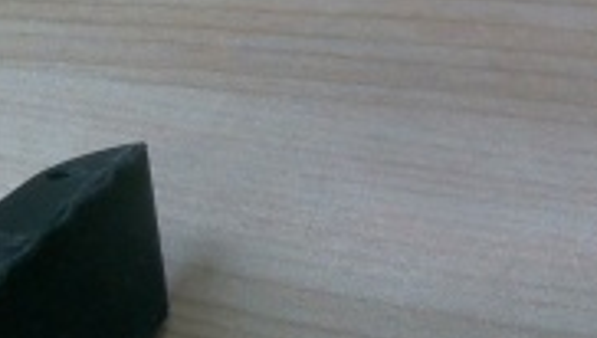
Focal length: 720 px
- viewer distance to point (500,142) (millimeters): 104
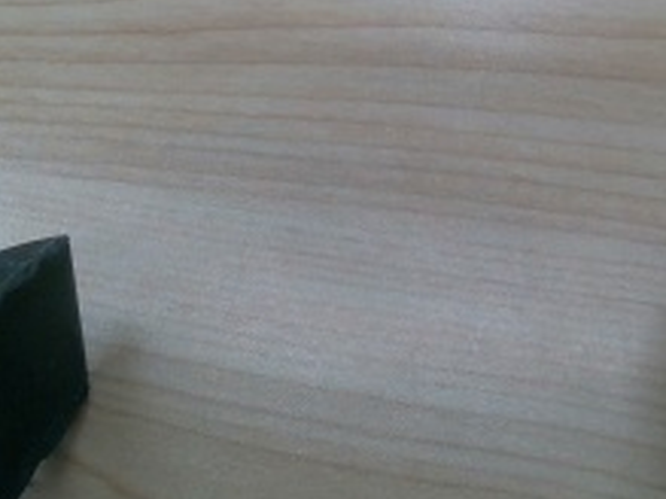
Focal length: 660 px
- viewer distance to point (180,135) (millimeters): 116
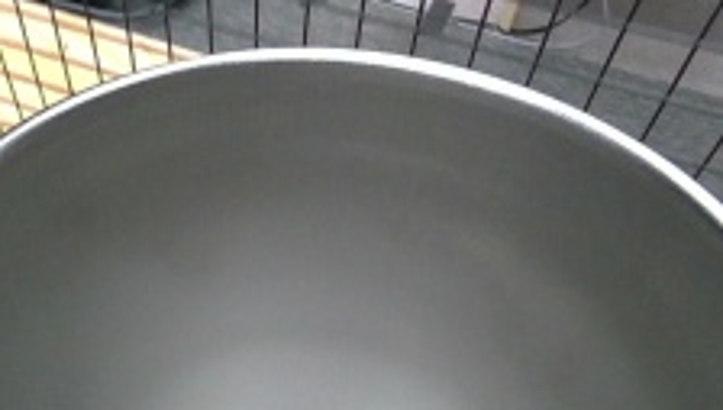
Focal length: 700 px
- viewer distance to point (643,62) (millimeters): 1570
